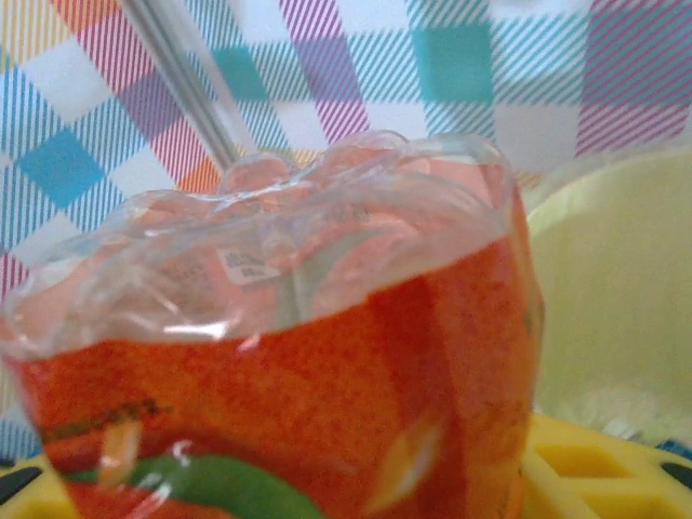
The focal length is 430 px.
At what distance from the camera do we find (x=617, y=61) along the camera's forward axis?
379mm

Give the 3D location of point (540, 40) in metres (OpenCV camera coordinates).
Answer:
(0.189, -0.210, 0.400)

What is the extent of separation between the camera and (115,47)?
0.630 metres

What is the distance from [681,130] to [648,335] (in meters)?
0.193

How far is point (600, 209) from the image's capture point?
12.01 inches

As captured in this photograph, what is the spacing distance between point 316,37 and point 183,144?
0.345 m

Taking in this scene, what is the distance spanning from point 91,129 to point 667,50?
2.307 feet

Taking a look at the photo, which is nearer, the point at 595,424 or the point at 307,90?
the point at 595,424

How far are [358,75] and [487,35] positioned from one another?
17.3cm

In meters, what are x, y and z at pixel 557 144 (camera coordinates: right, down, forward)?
(0.239, -0.129, 0.465)

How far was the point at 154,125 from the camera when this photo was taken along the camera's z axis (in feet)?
2.322

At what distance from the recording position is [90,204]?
0.653m

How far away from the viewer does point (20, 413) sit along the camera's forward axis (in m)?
0.635

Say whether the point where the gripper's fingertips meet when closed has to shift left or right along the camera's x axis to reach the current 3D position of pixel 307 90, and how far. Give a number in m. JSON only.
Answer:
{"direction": "left", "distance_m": 0.049}

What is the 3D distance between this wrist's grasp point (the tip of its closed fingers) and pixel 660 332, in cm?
41.5

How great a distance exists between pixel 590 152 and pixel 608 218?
0.178m

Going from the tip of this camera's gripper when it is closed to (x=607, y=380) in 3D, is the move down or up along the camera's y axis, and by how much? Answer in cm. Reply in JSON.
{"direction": "down", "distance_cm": 9.1}

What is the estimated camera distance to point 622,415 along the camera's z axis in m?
0.438

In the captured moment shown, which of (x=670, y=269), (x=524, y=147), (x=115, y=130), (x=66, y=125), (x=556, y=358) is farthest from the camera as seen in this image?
(x=115, y=130)

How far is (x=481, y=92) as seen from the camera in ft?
1.539

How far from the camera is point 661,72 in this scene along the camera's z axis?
14.48 inches

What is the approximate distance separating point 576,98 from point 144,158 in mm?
633

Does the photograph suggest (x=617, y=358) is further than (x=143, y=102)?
No

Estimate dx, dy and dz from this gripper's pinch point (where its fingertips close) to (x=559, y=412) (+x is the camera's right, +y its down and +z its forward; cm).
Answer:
(23.2, 12.7, 35.8)

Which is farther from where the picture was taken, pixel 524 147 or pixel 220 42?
pixel 220 42

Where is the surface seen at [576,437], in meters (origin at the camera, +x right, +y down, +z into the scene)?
(0.040, 0.030, 0.071)

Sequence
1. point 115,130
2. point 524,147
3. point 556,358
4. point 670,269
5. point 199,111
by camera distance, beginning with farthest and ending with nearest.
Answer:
point 199,111 → point 115,130 → point 524,147 → point 556,358 → point 670,269
